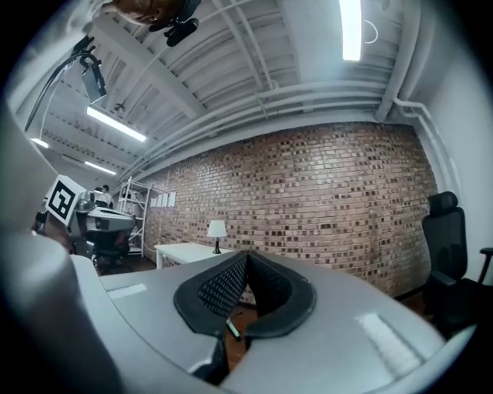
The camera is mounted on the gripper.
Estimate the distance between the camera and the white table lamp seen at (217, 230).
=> 117.1 cm
